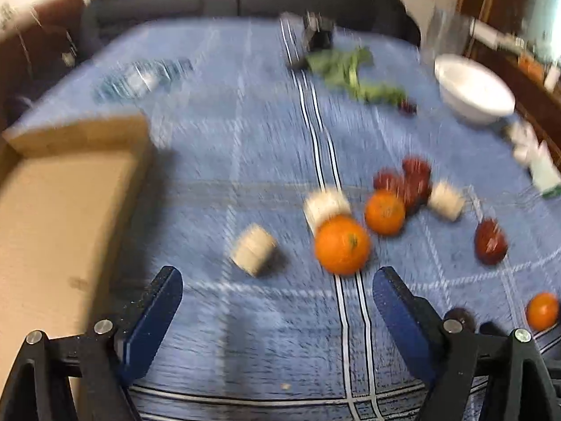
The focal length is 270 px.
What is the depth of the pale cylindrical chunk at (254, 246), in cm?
15.3
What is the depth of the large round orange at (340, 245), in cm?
16.6
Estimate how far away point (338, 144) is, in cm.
25.6
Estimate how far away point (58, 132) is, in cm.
20.9
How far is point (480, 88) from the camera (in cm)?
35.2
